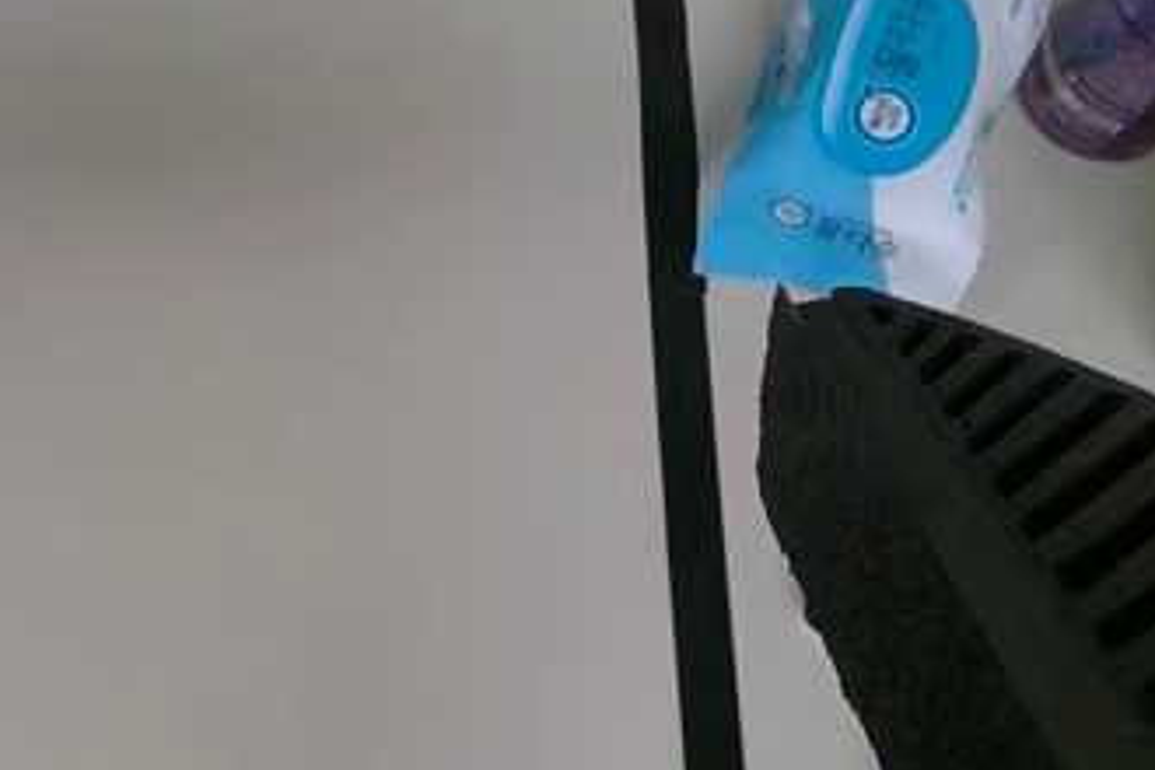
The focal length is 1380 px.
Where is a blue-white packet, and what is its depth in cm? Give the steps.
Location: (904, 36)
Opposite edges: (763, 77), (977, 144)
Span in the image = √((977 − 763)² + (144 − 77)²) = 224 px
Actual span ≈ 7.1 cm
Distance = focal length × actual span / span in the image = 1380 × 7.1 / 224 = 43.7 cm
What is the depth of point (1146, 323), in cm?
46.1
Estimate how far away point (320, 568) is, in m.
0.420
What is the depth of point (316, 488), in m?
0.430
